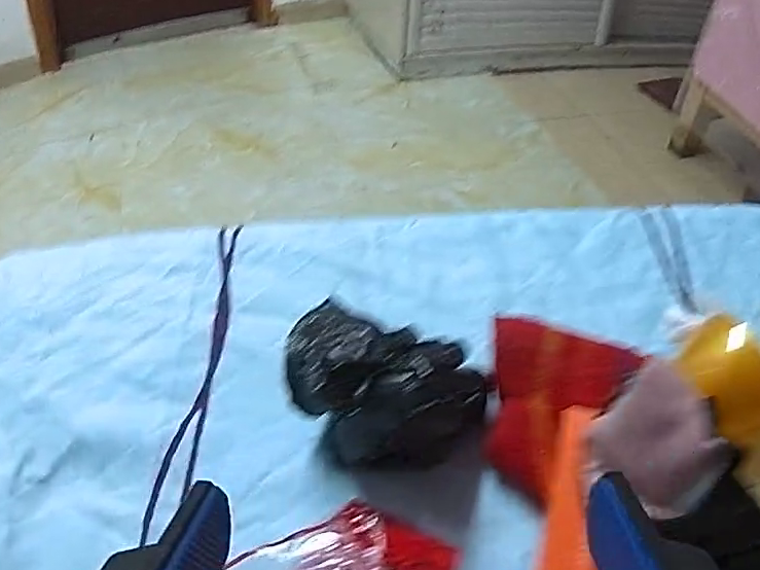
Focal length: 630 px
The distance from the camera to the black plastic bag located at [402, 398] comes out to 18 centimeters.
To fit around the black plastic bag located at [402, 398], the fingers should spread 6 centimeters.
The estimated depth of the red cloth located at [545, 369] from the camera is 21 centimeters.
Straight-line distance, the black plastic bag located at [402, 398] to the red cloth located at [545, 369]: 6 centimeters.
